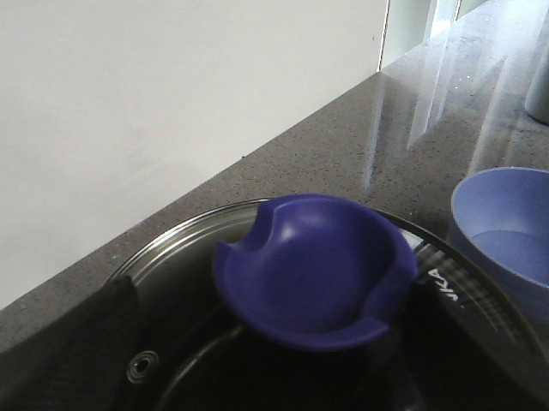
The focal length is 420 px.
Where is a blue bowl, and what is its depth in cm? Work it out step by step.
Position in the image: (319, 276)
Endpoints: (247, 234), (395, 313)
Size in the image = sqrt((395 - 247)^2 + (313 - 234)^2) = 168 px
True size ≈ 5.5 cm
Distance from the camera = focal length * true size / size in the image = 420 * 5.5 / 168 = 13.8 cm
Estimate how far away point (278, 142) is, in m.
0.546
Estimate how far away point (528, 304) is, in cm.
30.1
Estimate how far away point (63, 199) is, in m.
0.345
